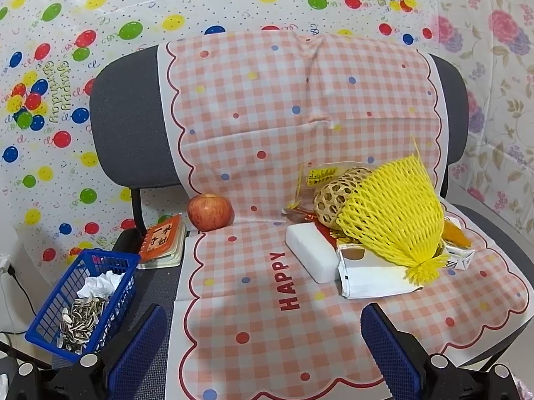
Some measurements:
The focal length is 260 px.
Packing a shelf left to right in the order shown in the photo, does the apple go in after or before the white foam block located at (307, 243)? before
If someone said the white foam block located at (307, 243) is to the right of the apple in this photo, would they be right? yes
